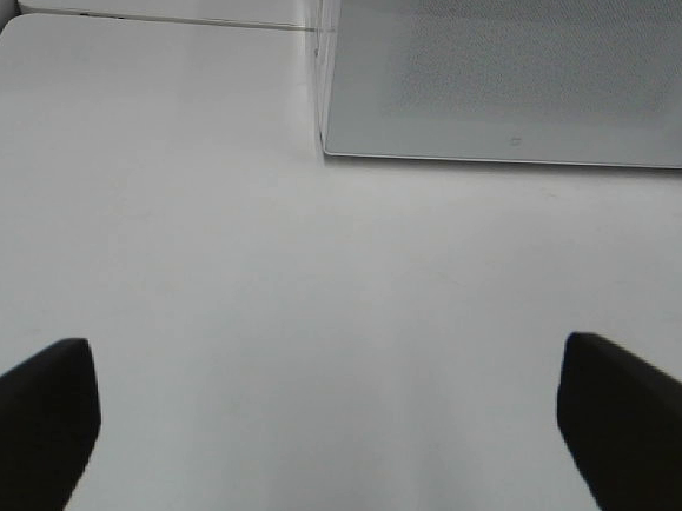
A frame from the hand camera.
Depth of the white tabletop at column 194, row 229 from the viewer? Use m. 0.467 m.
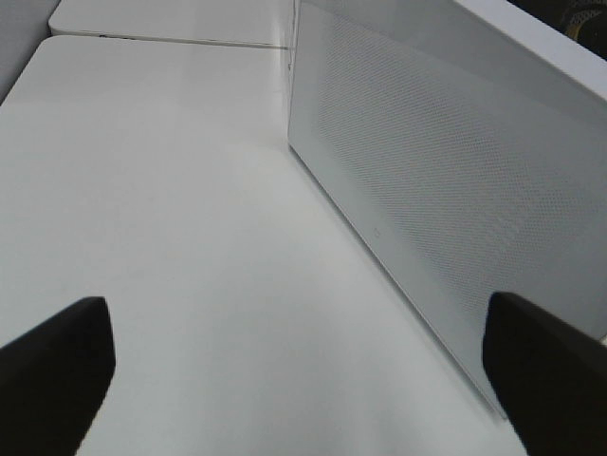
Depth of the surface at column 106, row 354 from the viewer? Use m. 0.116 m.
